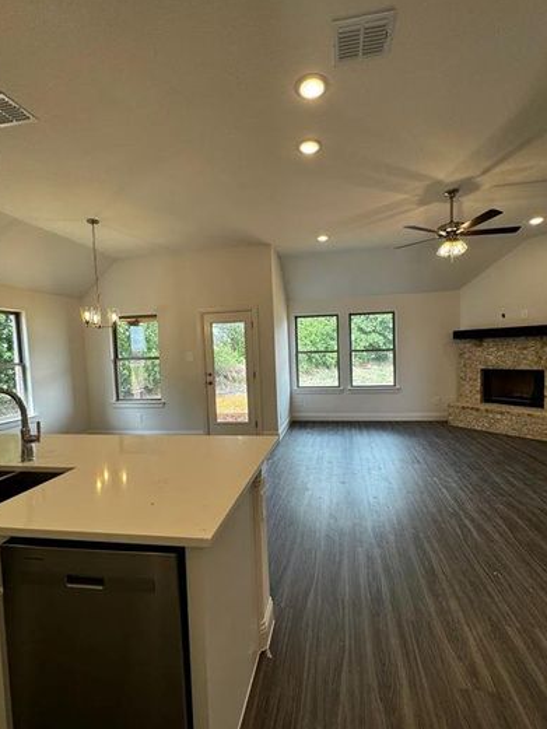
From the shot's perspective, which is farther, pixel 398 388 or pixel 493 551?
pixel 398 388

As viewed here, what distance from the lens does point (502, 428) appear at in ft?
18.4

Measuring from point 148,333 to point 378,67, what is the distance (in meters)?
5.00

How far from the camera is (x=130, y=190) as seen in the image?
3.55m

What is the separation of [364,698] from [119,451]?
62.3 inches

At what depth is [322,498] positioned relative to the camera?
3510 mm

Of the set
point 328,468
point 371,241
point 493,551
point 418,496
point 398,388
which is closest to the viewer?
point 493,551

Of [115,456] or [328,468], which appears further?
[328,468]

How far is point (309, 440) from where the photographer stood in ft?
18.8

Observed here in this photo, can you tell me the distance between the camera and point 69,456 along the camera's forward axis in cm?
191

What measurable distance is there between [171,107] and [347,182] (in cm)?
179

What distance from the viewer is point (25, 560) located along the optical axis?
1.16 m

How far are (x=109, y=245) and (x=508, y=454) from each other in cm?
608

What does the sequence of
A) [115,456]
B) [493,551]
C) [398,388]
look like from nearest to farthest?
1. [115,456]
2. [493,551]
3. [398,388]

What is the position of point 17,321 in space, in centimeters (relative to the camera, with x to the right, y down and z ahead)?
(-356, -60, 524)

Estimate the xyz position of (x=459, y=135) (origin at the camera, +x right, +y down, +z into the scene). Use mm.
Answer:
(1377, -1693, 2703)

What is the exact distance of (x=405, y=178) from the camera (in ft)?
11.2

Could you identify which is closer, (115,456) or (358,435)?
(115,456)

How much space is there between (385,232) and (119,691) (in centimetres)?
533

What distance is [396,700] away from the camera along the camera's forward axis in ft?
4.94

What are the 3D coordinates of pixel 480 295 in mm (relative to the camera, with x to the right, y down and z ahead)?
(3544, -1168, 6227)

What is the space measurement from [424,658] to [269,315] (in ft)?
14.5

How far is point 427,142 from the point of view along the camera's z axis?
279cm
